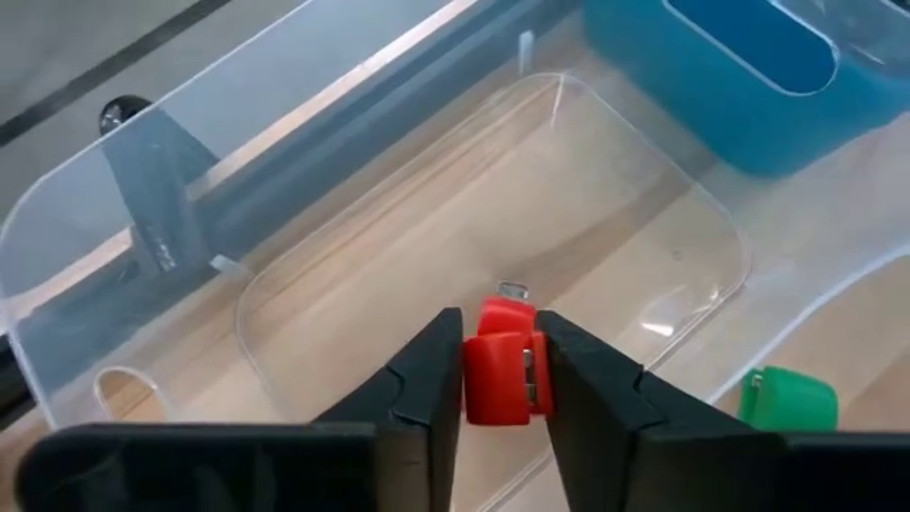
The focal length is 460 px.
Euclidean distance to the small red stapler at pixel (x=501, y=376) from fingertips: 2.1 cm
